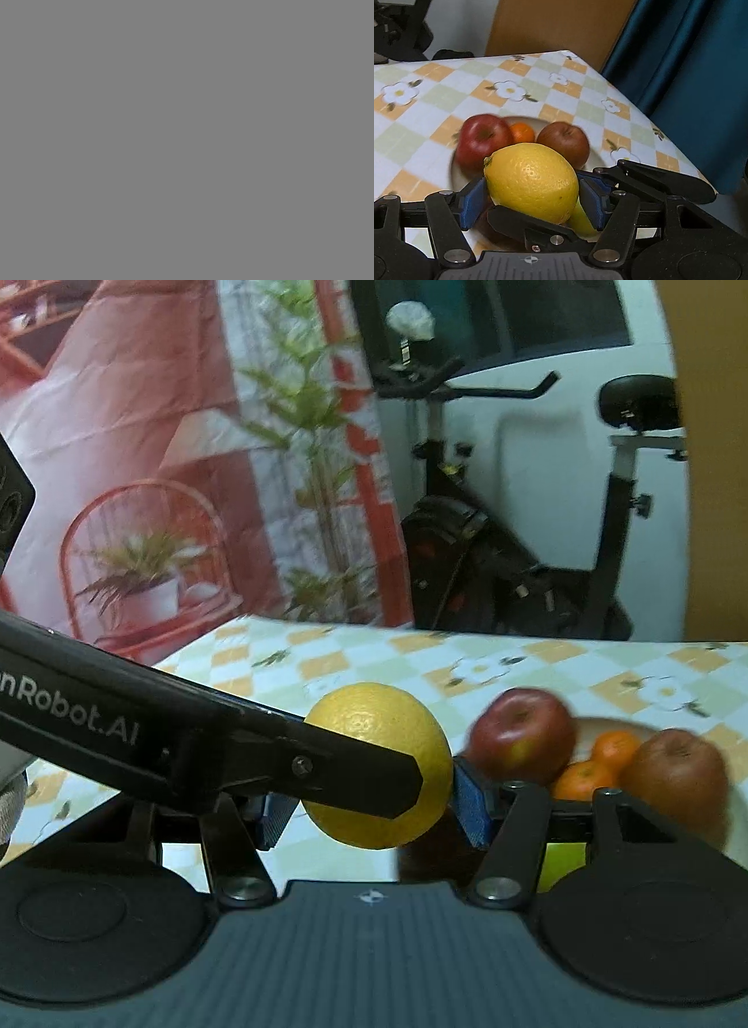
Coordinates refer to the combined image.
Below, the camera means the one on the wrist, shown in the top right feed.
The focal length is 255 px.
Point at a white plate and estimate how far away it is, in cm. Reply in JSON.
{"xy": [595, 159], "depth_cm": 32.2}
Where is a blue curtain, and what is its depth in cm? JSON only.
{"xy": [723, 27], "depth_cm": 37.4}
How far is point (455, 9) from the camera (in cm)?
107.5
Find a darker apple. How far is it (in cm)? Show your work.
Position in the image: (564, 142)
Edges: (545, 126), (588, 156)
Size in the image = √((588 - 545)² + (156 - 126)²) = 52 px
Physical size ≈ 6.2 cm
Depth = focal length · physical size / size in the image = 255 · 6.2 / 52 = 30.4 cm
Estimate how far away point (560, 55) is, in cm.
59.4
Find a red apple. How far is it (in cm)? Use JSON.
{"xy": [483, 139], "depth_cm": 24.3}
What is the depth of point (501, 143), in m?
0.248
